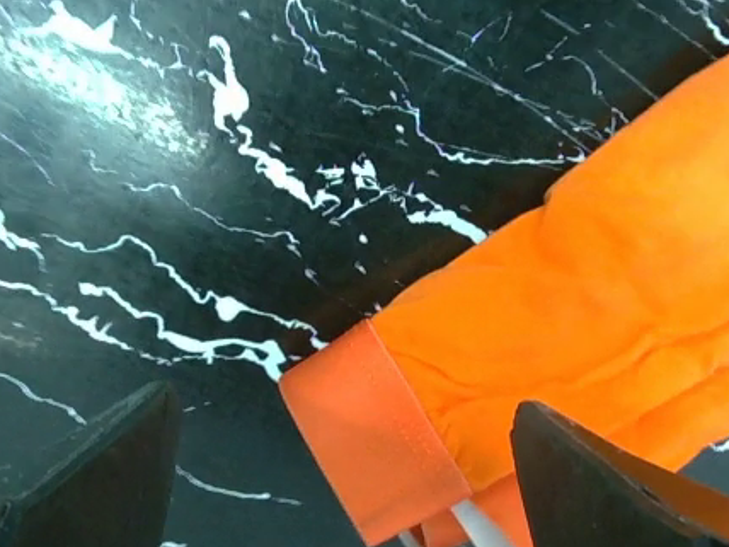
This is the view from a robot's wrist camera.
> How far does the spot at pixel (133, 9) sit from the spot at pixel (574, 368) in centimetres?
About 14.3cm.
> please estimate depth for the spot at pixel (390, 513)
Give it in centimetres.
About 16.0cm.
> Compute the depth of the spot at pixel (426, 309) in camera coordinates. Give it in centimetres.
About 17.3cm.
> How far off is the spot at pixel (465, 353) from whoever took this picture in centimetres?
About 16.8cm.
